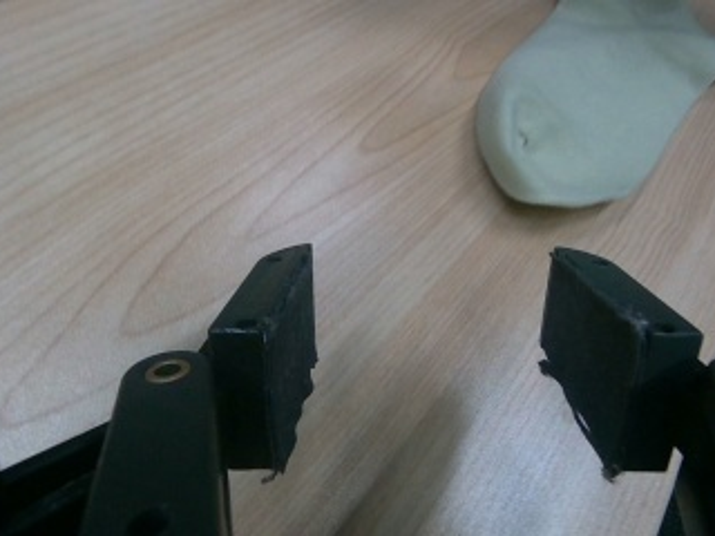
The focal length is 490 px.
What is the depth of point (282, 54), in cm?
17.6
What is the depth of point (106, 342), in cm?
11.1
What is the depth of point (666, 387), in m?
0.070
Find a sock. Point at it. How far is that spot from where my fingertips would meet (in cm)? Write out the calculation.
Where the fingertips would meet: at (428, 300), depth: about 11.4 cm
Sock: at (593, 92), depth: about 20.1 cm
Forward = object depth - fingertip depth = 20.1 - 11.4 = 8.7 cm
Right of the fingertips: about 7.6 cm
Down from the fingertips: about -8.1 cm
Straight-line distance = sqrt(forward^2 + right^2 + down^2) = sqrt(8.7^2 + 7.6^2 + (-8.1)^2) = 14.1 cm
